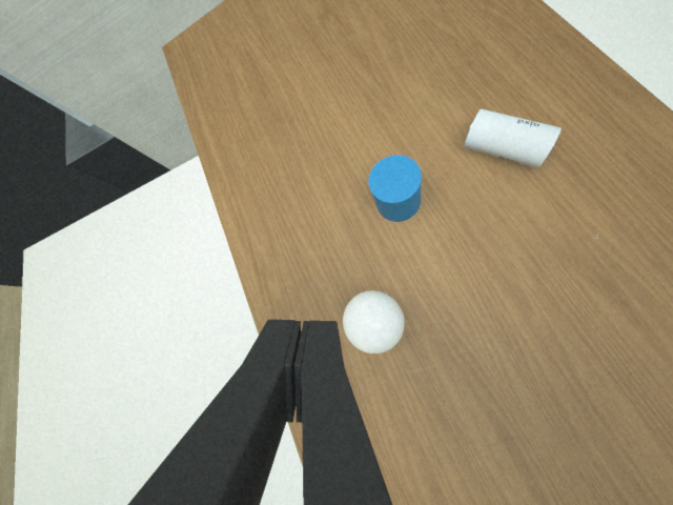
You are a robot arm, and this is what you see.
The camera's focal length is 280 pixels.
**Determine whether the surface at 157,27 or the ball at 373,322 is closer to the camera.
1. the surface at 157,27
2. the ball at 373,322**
2

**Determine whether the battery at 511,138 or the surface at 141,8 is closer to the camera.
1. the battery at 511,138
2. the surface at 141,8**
1

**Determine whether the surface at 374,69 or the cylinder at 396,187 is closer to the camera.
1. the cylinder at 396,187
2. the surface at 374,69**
1

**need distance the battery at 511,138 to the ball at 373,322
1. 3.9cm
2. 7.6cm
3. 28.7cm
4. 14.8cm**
4

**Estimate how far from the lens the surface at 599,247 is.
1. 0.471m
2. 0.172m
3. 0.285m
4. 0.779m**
2

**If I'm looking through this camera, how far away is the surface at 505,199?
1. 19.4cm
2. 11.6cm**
1

